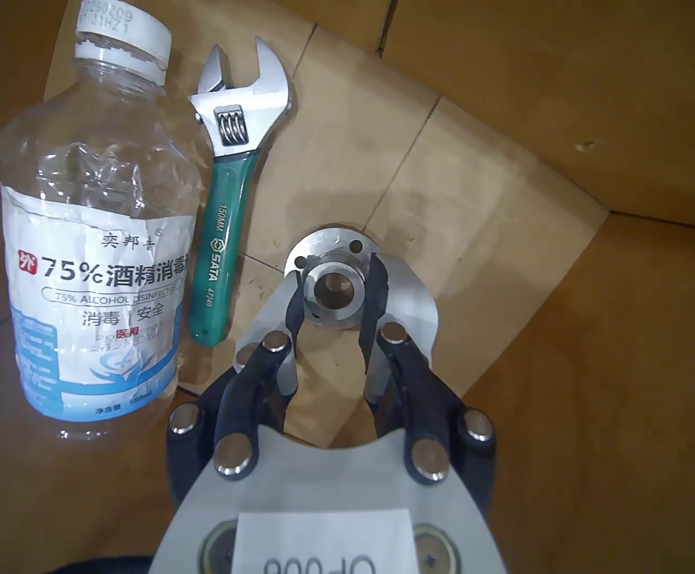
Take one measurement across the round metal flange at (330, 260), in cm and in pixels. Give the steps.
Real size ≈ 4.9 cm
Edges: (314, 322), (340, 227)
Size in the image = √((340 - 314)² + (322 - 227)²) = 98 px
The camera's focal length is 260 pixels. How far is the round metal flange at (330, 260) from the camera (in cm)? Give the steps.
Depth = focal length × real size / size in the image = 260 × 4.9 / 98 = 13.0 cm
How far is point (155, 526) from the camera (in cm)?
11.3
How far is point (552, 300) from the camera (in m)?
0.134
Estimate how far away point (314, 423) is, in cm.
18.0
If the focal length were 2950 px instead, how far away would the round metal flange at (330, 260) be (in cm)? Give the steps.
Depth = focal length × real size / size in the image = 2950 × 4.9 / 98 = 147.5 cm
